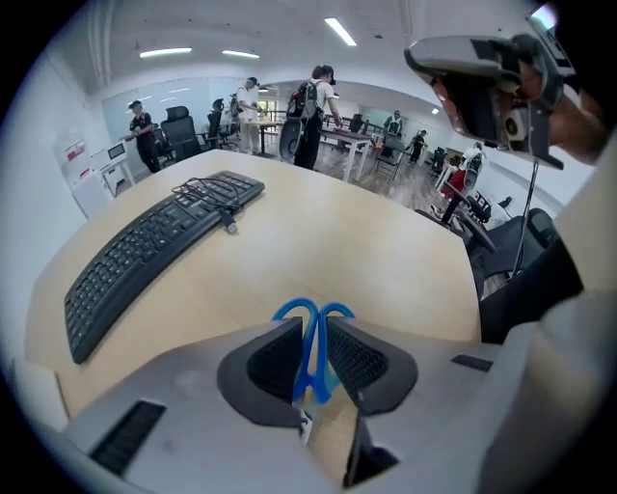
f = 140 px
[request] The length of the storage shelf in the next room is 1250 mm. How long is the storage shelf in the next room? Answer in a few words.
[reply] 1250 mm
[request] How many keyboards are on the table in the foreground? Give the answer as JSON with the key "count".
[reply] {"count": 1}
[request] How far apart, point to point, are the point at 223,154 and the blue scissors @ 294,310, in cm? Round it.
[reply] Roughly 64 centimeters.
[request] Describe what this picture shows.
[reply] A gripper holds a pair of blue-handled scissors over a light wooden table with a black keyboard on it, while several people stand in the room behind.
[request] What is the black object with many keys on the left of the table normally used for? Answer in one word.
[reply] Typing
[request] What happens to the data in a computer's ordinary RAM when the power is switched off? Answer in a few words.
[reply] It is lost
